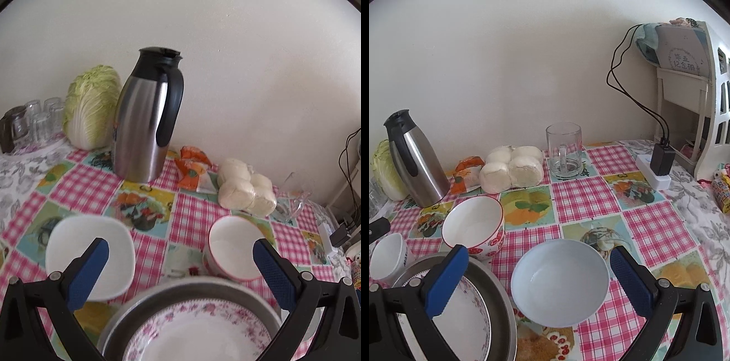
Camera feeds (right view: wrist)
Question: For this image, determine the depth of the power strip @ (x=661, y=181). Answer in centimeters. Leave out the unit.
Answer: 31.9

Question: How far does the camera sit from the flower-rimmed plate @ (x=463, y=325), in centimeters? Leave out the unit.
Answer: 13.6

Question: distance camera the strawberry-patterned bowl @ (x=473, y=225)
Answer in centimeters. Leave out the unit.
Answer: 28.2

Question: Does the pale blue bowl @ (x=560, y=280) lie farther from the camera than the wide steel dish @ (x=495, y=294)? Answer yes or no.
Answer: Yes.

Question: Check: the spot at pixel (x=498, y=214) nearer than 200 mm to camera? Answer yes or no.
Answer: No.

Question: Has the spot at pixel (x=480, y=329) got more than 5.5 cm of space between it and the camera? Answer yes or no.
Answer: Yes.

